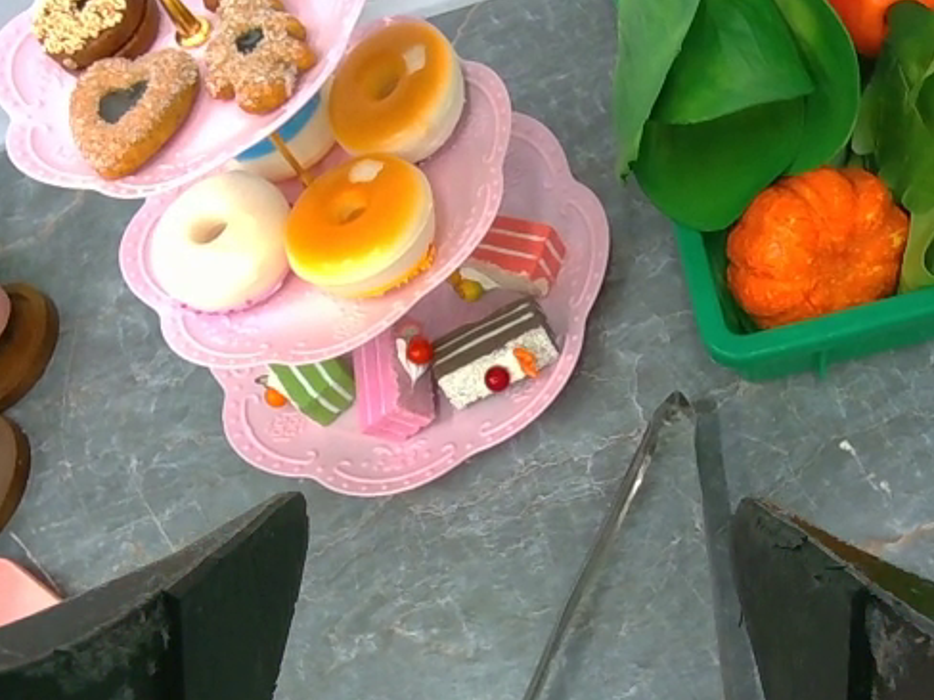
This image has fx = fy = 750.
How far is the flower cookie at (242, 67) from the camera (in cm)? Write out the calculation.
Real size ≈ 3.7 cm
Edges: (220, 99), (282, 11)
Size in pixels = √((282 − 220)² + (99 − 11)²) = 108 px
Depth = focal length × real size ÷ size in pixels = 750 × 3.7 ÷ 108 = 25.7 cm
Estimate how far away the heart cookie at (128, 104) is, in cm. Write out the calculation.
Real size ≈ 4.9 cm
Edges: (82, 151), (182, 51)
Size in pixels = √((182 − 82)² + (151 − 51)²) = 141 px
Depth = focal length × real size ÷ size in pixels = 750 × 4.9 ÷ 141 = 26.1 cm
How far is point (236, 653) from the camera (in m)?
0.12
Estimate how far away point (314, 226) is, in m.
0.33
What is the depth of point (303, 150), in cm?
35.4
